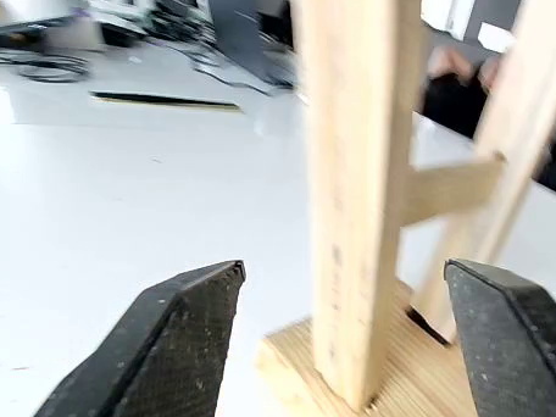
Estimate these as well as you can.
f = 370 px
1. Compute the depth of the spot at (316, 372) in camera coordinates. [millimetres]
The spot at (316, 372) sits about 195 mm away.
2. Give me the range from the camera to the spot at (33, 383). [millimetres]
Approximately 199 mm.
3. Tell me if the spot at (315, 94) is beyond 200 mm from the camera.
No.
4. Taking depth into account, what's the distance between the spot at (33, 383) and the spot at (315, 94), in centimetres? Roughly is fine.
About 20 cm, straight-line.
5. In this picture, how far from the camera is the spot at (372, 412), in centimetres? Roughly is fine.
It's roughly 18 cm from the lens.
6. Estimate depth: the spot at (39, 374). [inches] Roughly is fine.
I'd estimate 8 in.
